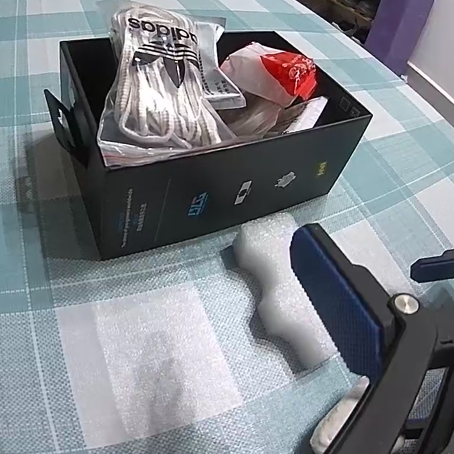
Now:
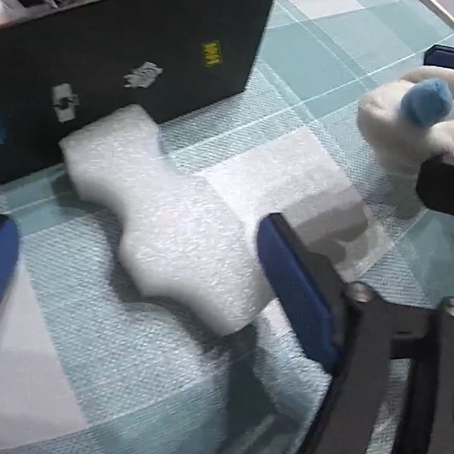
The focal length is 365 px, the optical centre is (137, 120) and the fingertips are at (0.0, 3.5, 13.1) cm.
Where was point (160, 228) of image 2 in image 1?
[288, 293]
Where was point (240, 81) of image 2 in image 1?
[329, 186]
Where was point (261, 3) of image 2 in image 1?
[354, 141]
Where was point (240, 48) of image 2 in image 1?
[335, 166]
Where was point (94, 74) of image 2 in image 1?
[263, 176]
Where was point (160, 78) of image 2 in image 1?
[292, 181]
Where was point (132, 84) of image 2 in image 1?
[278, 184]
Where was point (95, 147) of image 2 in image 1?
[262, 234]
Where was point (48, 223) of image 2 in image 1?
[214, 278]
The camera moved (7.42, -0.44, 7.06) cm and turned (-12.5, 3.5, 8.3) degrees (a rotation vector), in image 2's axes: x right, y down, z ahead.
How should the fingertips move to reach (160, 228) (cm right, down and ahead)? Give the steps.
Match in image 1: (288, 293)
Lens distortion: too large to triangulate
Depth: about 11.4 cm
Right of the camera = (x - centre x) * depth / focal length = (160 - 137) * 11.4 / 365 = 0.7 cm
Down from the camera = (y - centre y) * depth / focal length = (228 - 120) * 11.4 / 365 = 3.4 cm
Offset = (right, down, depth) - fingertips = (0.7, 3.4, 11.4) - (0.0, 3.5, 13.1) = (0.7, -0.1, -1.7) cm
Is that point where the fingertips would close? yes
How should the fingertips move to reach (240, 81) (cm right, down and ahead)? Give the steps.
Match in image 1: (329, 186)
Lens distortion: too large to triangulate
Depth: about 17.9 cm
Right of the camera: about 5.2 cm
Down from the camera: about -2.0 cm
Offset = (right, down, depth) - fingertips = (5.2, -2.0, 17.9) - (0.0, 3.5, 13.1) = (5.2, -5.5, 4.8) cm
Is that point where the fingertips would close? no
